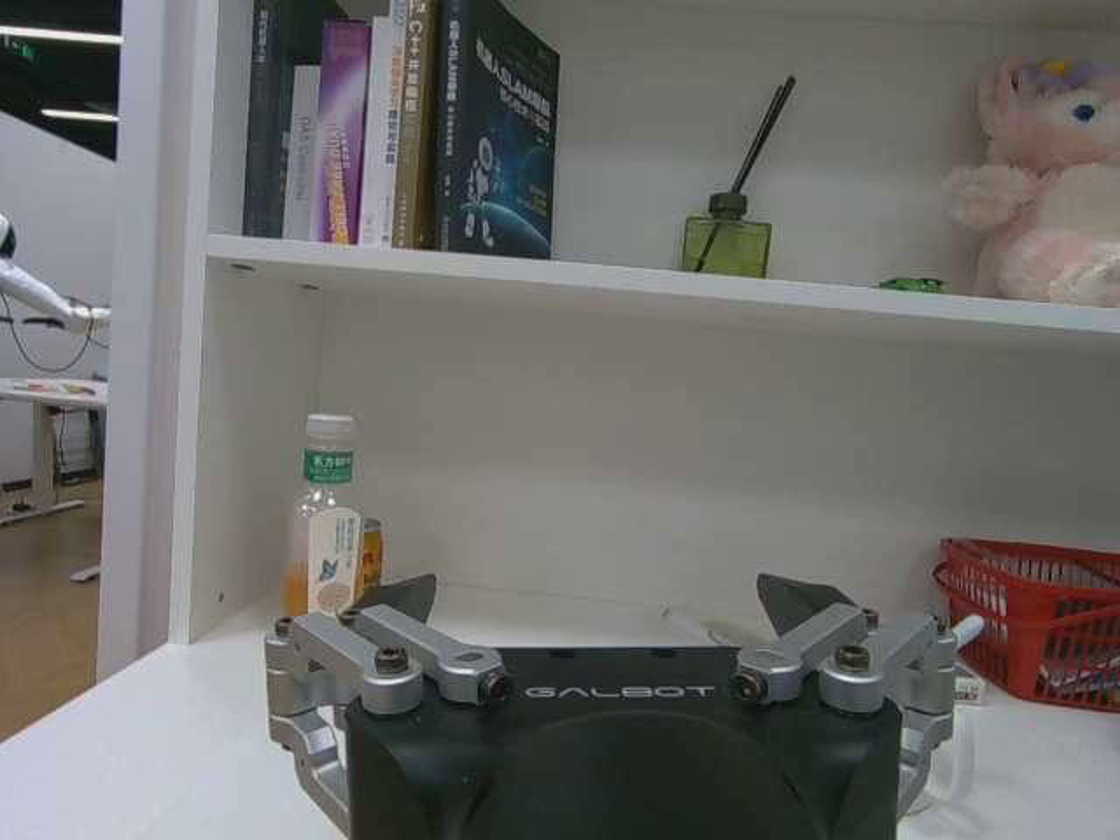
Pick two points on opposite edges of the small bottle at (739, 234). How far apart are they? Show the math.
Actual size ~ 8.5 cm
Edges: (686, 229), (770, 237)
Apparent size = sqrt((770 - 686)**2 + (237 - 229)**2) = 84 px
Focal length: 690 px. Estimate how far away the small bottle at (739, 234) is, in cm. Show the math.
Distance = focal length * actual size / apparent size = 690 * 8.5 / 84 = 69.8 cm
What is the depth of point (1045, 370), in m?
0.740
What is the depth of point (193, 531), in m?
0.565
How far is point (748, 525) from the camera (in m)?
0.772
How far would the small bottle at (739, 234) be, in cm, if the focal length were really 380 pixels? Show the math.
Distance = focal length * actual size / apparent size = 380 * 8.5 / 84 = 38.5 cm
